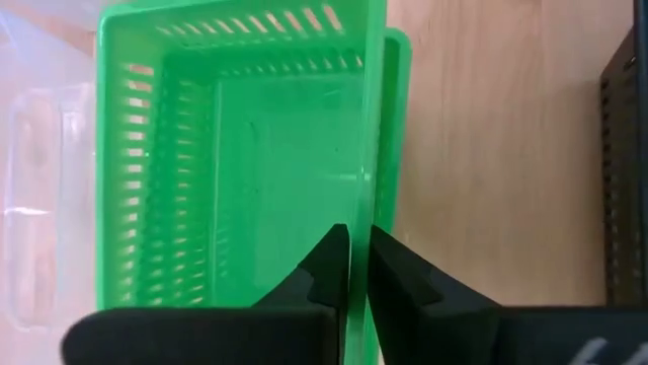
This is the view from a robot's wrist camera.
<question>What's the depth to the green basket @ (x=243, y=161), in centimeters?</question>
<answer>Roughly 17.7 cm.</answer>
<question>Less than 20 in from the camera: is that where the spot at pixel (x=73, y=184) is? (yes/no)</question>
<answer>yes</answer>
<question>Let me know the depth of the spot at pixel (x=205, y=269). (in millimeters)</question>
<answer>180 mm or so.</answer>
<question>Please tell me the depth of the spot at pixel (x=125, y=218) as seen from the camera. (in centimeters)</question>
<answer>Around 14.3 cm.</answer>
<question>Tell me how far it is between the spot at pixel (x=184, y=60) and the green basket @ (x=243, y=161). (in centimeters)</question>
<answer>It comes to 5.6 cm.</answer>
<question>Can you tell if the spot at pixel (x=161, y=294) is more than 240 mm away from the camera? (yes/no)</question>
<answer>no</answer>
